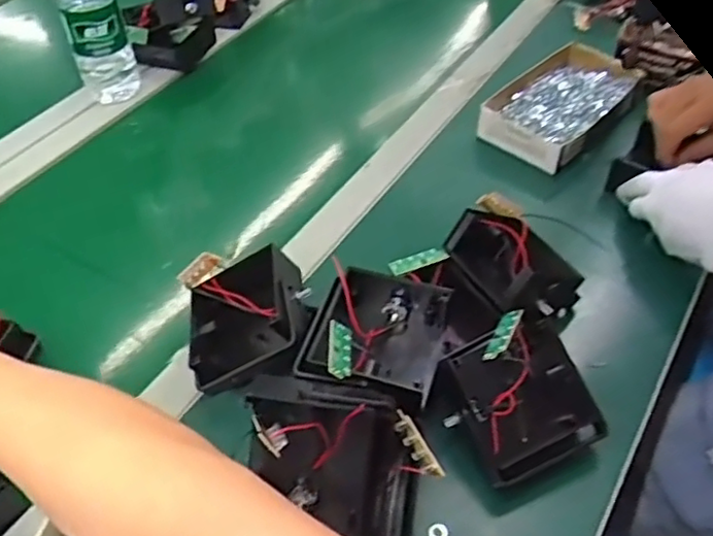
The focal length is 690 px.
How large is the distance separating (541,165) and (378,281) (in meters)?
0.267

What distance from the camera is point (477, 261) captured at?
1.873 feet

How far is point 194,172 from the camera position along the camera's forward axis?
0.754 m

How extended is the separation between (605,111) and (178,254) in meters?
0.468

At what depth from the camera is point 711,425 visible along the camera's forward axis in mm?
661

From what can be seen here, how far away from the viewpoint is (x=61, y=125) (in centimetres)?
78.8

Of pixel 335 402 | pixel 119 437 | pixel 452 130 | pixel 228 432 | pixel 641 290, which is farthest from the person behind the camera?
pixel 452 130

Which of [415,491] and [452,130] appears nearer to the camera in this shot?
[415,491]

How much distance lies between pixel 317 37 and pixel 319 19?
0.091 ft

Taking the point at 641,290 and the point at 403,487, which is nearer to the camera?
the point at 403,487

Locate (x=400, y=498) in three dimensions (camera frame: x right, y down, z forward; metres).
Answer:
(0.029, 0.152, 0.455)

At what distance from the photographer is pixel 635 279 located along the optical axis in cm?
60.8

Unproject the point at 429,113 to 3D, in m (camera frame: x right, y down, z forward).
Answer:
(0.080, -0.170, 0.760)

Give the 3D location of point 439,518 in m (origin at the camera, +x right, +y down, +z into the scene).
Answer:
(0.056, 0.168, 0.461)

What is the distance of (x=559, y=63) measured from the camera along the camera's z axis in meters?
0.791

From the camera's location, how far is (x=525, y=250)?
0.570m

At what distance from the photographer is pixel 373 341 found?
515mm

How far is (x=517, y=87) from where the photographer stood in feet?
2.485

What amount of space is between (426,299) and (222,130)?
0.401 m

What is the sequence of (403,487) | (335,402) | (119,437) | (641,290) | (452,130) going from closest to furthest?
(119,437), (335,402), (403,487), (641,290), (452,130)

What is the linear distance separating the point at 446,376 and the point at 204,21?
0.612 metres

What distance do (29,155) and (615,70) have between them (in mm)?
649

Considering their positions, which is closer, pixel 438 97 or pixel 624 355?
pixel 624 355
